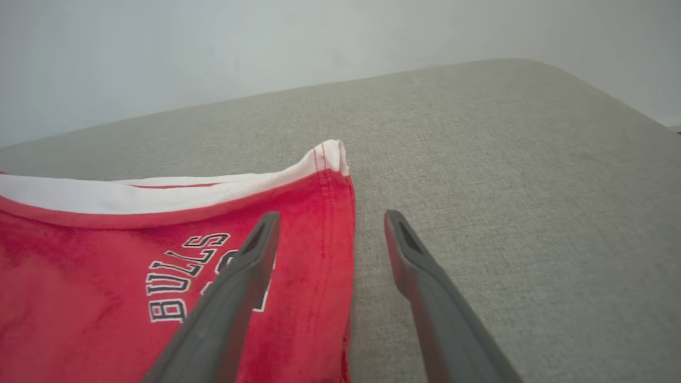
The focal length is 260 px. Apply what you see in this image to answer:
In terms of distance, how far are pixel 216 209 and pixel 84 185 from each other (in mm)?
111

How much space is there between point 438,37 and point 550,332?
0.513 meters

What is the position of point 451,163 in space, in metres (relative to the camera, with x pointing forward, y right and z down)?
(0.191, 0.081, -0.036)

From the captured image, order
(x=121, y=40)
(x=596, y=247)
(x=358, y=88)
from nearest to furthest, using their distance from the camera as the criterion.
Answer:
1. (x=596, y=247)
2. (x=358, y=88)
3. (x=121, y=40)

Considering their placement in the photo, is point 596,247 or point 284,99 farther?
point 284,99

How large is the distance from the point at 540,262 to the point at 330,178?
0.418 feet

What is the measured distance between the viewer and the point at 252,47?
45.4 centimetres

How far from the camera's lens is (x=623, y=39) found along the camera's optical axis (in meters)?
0.463

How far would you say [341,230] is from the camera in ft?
0.522

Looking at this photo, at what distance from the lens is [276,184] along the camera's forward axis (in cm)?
16.8

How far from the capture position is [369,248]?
153 mm

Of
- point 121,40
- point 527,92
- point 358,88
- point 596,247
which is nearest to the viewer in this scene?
point 596,247

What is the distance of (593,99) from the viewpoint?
24.2cm

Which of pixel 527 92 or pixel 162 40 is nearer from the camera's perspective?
pixel 527 92

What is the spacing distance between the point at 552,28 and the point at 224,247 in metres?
0.651

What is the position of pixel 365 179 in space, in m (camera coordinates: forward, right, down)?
(0.189, 0.017, -0.024)

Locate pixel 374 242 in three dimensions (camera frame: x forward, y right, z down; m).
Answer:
(0.155, 0.019, 0.018)

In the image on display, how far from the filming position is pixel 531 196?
16.3 cm

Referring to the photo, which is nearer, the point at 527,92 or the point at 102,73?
the point at 527,92

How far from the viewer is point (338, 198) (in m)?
0.172

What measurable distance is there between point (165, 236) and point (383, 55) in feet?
1.557

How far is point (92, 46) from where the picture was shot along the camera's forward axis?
42.7 cm

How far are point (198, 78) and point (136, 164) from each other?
0.323 metres
